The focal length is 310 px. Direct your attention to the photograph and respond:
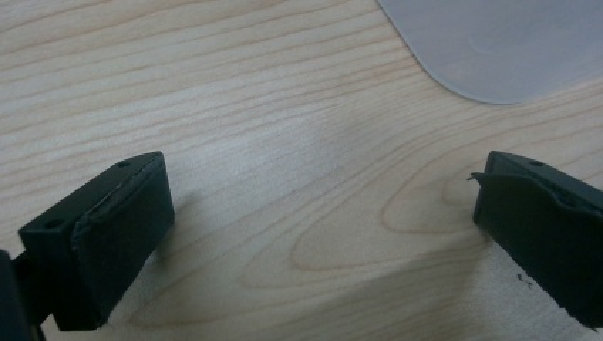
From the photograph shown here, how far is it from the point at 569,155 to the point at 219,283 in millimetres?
128

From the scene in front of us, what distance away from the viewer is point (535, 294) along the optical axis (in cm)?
9.2

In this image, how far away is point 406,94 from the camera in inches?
4.62

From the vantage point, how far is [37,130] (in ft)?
0.364

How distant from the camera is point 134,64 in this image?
0.122 meters

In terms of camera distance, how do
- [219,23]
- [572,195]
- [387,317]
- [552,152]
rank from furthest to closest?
[219,23] → [552,152] → [387,317] → [572,195]

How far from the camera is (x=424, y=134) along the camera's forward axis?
111mm

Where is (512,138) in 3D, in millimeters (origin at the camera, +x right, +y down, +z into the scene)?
(77, -11, 111)

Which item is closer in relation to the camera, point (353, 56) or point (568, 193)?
point (568, 193)

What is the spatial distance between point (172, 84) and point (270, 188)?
0.057 m

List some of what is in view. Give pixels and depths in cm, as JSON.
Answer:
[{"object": "translucent box", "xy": [498, 49], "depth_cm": 12.5}]

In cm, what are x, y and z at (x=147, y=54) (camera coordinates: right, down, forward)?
(-6.2, -4.7, 12.3)

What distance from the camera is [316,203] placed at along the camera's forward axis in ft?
0.333

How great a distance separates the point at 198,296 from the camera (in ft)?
0.299

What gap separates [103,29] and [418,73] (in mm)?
131

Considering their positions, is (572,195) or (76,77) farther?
(76,77)

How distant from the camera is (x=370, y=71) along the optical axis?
0.397 ft

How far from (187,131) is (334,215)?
0.199ft
